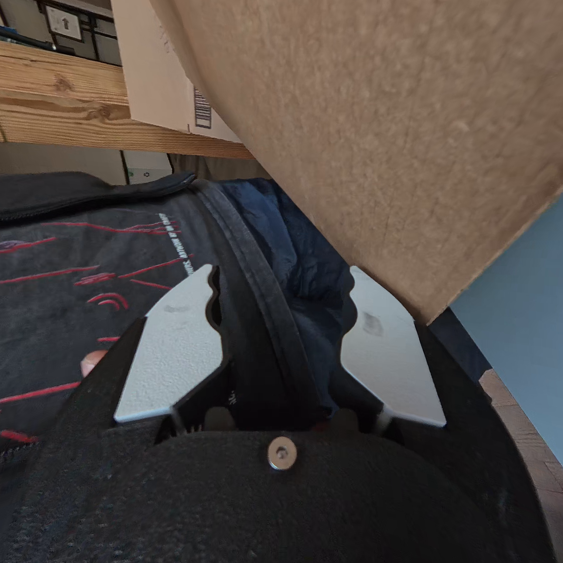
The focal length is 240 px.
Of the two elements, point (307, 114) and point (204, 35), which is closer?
point (307, 114)

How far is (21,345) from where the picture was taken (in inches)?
5.96

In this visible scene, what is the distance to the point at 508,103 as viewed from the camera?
0.171 ft

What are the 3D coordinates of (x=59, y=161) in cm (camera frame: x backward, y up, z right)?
(-365.9, 176.2, -328.9)

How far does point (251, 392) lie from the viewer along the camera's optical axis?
19.2cm

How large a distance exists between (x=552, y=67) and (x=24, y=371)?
0.798 ft

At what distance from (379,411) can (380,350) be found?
2.0 cm

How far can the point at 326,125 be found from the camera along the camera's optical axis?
103mm

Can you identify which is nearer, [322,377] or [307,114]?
[307,114]

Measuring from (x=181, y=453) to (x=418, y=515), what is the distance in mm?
45

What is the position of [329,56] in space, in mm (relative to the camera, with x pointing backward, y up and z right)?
(-82, 75, 16)

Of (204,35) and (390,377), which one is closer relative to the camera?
(390,377)

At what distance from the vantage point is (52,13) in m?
2.809

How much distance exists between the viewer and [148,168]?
4283mm

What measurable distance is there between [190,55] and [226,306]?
192 mm

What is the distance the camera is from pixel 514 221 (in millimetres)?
61

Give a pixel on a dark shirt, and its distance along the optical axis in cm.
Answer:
[85,275], 19.1 cm

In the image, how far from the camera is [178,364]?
0.071 meters
